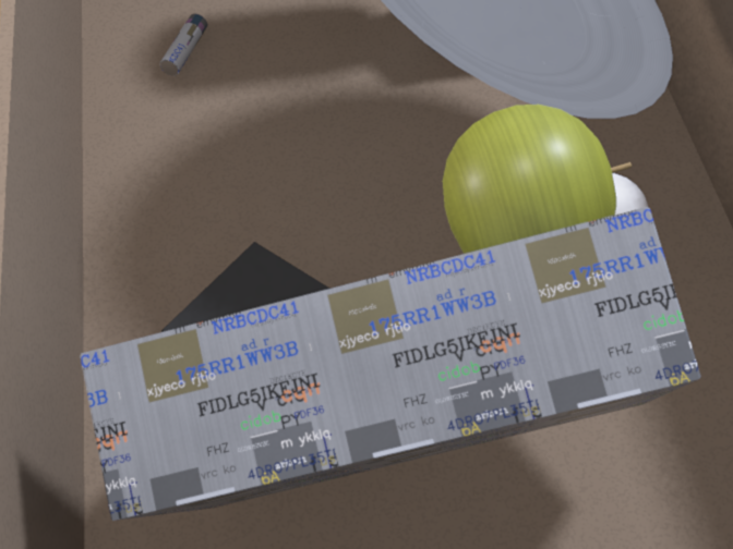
> Are the camera and pixel (233, 361) separated by more than 72 cm?
no
> depth check: pixel (466, 240) beyond the battery at (183, 45)?
no
> What's the 3D distance the box at (389, 369) to the battery at (183, 45), in cm?
about 42.4 cm
> Say how much deeper pixel (79, 9) sits than the box at (389, 369). Measure in cm.
about 38.3 cm
> How far is pixel (83, 509) from me, looking through this camera, in cm?
about 56.8 cm
> How far does pixel (431, 470) lie from the point of view of this shot, in cm?
about 58.5 cm
> Where along the depth axis is pixel (19, 321), counting from the camera, in cm?
about 47.4 cm
